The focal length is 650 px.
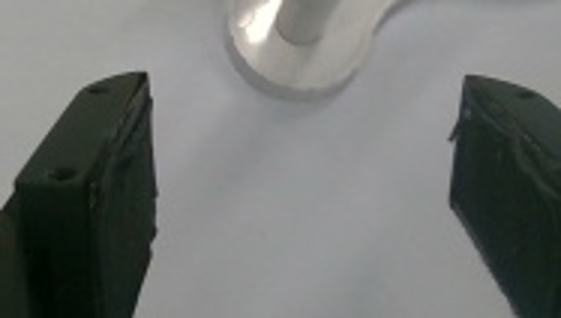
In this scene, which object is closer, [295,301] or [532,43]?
[295,301]

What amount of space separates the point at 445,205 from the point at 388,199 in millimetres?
24

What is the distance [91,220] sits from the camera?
7.7 centimetres

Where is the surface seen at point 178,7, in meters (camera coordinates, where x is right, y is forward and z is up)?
(-0.042, 0.265, 0.062)

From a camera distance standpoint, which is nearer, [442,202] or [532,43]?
[442,202]

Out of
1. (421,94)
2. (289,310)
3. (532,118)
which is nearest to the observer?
(532,118)

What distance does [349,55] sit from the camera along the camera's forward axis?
0.861ft

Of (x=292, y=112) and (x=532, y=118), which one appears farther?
(x=292, y=112)

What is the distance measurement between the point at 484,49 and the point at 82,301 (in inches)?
9.57

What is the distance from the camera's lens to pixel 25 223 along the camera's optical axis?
0.253 feet

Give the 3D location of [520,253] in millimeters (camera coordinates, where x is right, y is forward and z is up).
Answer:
(33, 91, -13)

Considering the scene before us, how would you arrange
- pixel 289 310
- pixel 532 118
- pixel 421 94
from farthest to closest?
pixel 421 94
pixel 289 310
pixel 532 118

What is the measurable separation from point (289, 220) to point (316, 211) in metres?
0.011

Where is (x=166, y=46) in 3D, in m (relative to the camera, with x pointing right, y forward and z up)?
(-0.046, 0.261, 0.046)

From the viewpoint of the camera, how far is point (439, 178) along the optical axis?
10.66 inches

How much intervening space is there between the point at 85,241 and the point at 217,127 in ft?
0.599

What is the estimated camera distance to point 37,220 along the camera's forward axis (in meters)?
0.077

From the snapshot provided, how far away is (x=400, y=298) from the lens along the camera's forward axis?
25.9cm

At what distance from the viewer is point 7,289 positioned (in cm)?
6.6

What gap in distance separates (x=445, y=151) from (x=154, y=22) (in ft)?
0.431

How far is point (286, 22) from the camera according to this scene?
9.75 inches

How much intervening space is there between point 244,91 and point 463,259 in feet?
0.366

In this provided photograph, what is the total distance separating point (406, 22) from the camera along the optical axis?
0.921 ft
